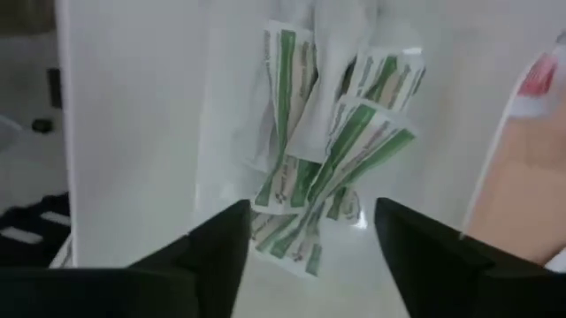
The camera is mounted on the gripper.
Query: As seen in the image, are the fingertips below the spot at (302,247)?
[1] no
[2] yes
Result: [1] no
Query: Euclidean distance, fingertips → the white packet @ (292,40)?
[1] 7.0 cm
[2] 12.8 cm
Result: [1] 7.0 cm
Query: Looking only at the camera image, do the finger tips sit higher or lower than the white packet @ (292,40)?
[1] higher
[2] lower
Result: [2] lower
